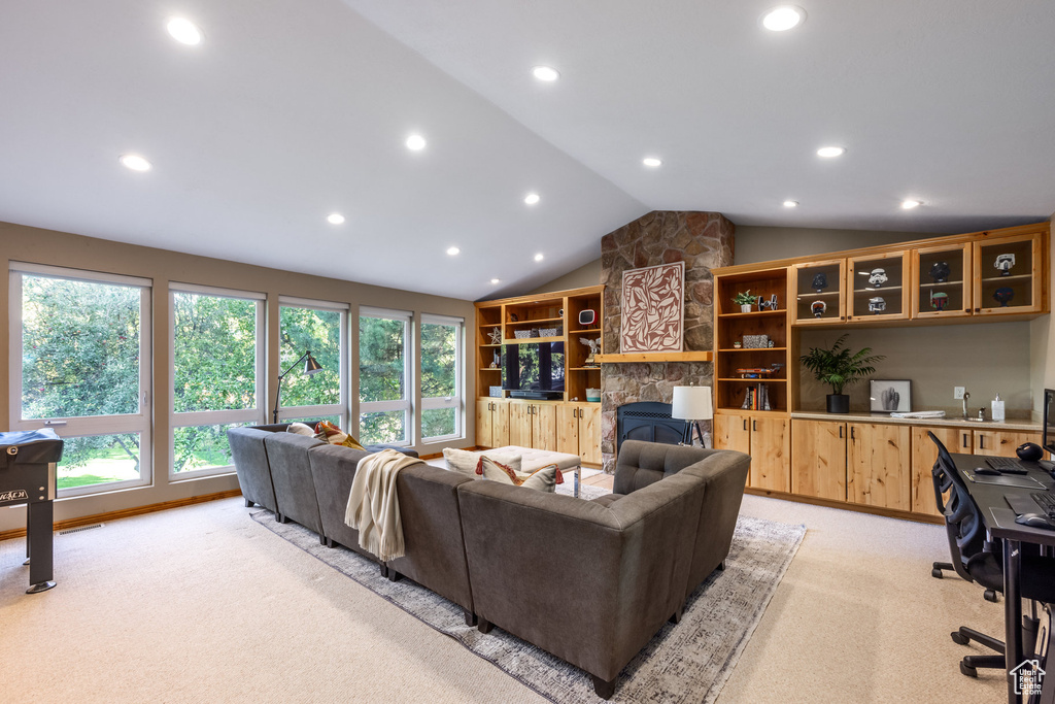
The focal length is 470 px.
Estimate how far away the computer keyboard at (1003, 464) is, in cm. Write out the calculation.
Opposite edges: (986, 462), (1022, 466)
Physical size ~ 20.3 cm
Apparent size = sqrt((1022 - 986)**2 + (466 - 462)**2) = 36 px
Distance = focal length * physical size / apparent size = 470 * 20.3 / 36 = 265.0 cm
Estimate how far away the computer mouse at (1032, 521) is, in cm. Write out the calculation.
Opposite edges: (1015, 517), (1054, 525)
Physical size ~ 14.0 cm
Apparent size = sqrt((1054 - 1015)**2 + (525 - 517)**2) = 40 px
Distance = focal length * physical size / apparent size = 470 * 14.0 / 40 = 164.5 cm
